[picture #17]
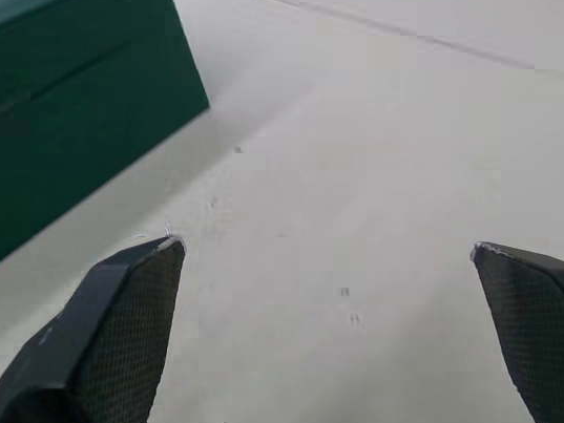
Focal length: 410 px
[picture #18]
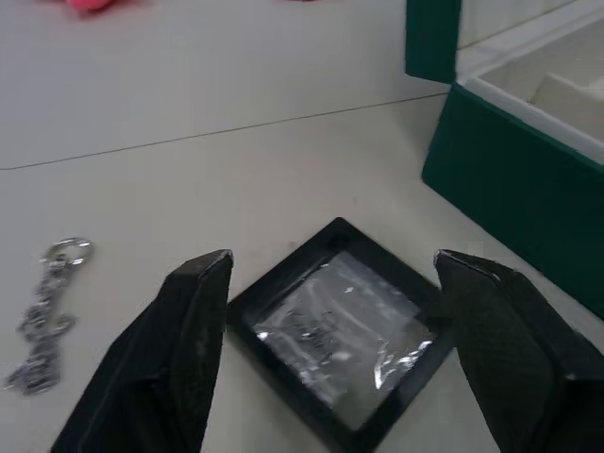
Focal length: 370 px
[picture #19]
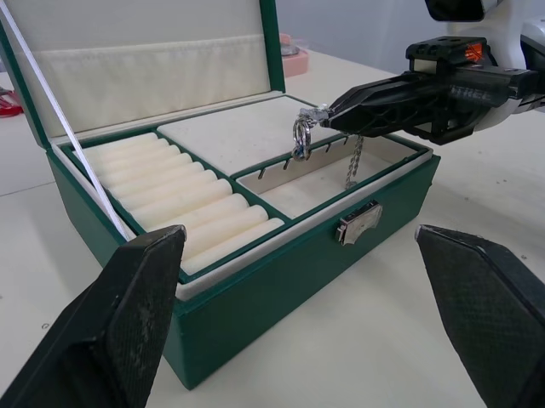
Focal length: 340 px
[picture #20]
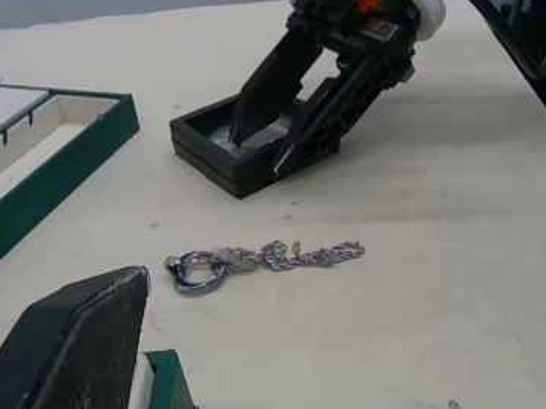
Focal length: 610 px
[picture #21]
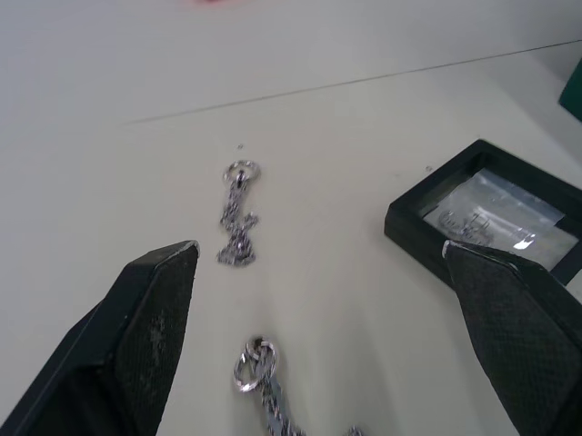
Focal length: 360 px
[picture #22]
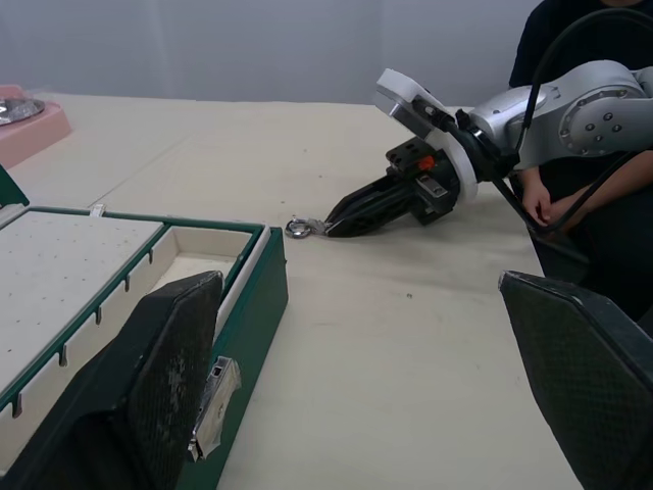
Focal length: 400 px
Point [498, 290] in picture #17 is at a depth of 9 cm.
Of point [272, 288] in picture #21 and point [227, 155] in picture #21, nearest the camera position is point [272, 288] in picture #21.
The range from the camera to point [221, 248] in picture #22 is 25 cm.
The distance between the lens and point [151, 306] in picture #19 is 7 cm.
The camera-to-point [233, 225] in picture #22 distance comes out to 24 cm.
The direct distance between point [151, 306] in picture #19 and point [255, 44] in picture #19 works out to 32 cm.
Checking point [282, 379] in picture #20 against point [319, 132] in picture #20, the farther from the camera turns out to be point [319, 132] in picture #20.
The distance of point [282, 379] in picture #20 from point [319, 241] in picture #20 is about 8 cm.
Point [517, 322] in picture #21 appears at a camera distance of 7 cm.
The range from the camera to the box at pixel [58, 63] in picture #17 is 18 cm.
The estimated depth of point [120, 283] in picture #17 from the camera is 7 cm.
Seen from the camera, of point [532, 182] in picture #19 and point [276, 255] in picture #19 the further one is point [532, 182] in picture #19.
